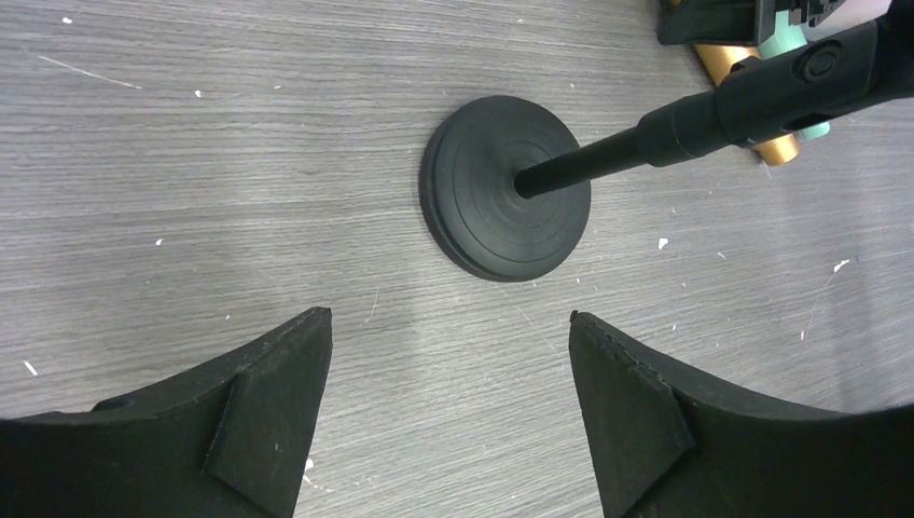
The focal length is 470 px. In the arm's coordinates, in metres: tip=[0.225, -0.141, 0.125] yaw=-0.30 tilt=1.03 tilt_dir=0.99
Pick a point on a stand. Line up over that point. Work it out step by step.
Stand: at (507, 199)
Where the gripper would land: (363, 313)
Offset right in the image ~ 0.074 m
Offset up in the image ~ 0.064 m
Image right, in the arm's axes = (cos(yaw), sin(yaw)) = (cos(-0.30), sin(-0.30)) = (0.955, -0.296)
Image up, in the arm's axes = (-sin(yaw), cos(yaw)) = (0.296, 0.955)
Move = offset right * image right + offset up * image up = 0.074 * (0.955, -0.296) + 0.064 * (0.296, 0.955) = (0.090, 0.039) m
Target = tip + move = (0.225, -0.141) + (0.090, 0.039) = (0.315, -0.102) m
Distance to move = sqrt(0.090**2 + 0.039**2) = 0.098 m
Already lined up (within 0.02 m)? 0.098 >= 0.02, so no
